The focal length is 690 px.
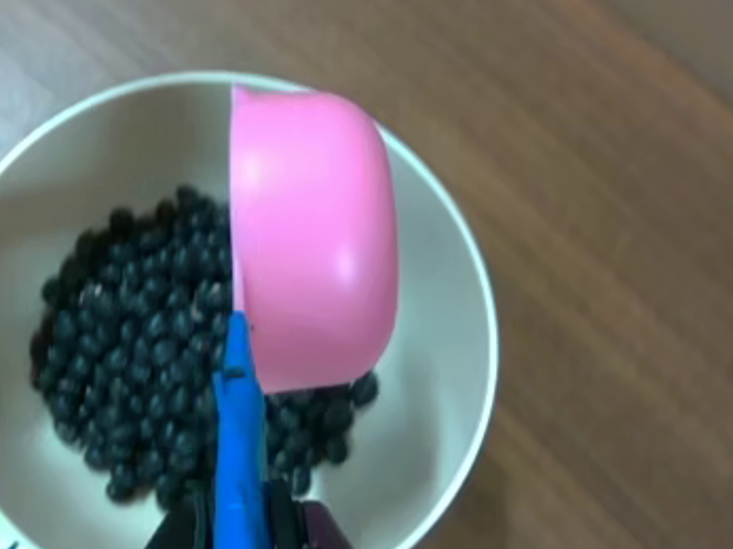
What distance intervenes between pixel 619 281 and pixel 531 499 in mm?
119

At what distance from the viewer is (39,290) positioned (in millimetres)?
229

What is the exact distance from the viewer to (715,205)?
0.393m

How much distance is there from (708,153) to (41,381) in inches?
14.21

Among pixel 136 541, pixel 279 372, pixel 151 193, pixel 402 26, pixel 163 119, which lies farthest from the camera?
pixel 402 26

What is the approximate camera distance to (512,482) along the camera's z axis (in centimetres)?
31.1

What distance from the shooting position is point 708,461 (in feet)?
1.110

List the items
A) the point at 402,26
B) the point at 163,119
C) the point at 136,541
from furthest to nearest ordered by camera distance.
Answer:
the point at 402,26
the point at 163,119
the point at 136,541

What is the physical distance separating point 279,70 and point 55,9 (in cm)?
12.3

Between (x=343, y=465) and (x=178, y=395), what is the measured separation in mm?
66

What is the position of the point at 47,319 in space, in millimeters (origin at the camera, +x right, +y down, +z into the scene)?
(-114, 16, 231)

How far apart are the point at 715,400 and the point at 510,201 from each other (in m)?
0.133

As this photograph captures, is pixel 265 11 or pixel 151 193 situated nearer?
pixel 151 193

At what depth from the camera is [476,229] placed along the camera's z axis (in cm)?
35.3

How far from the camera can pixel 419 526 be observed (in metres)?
0.193

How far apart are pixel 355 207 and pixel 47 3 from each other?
0.950 feet

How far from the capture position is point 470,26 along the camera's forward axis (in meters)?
0.399

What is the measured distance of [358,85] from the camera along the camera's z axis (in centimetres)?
36.6

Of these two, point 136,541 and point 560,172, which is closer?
point 136,541

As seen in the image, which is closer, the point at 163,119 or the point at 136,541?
the point at 136,541

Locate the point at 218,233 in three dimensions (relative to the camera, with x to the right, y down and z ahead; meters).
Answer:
(-0.057, -0.016, 0.257)

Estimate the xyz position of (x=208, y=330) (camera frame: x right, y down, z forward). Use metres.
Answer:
(-0.057, 0.020, 0.240)

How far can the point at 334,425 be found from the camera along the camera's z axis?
250 mm
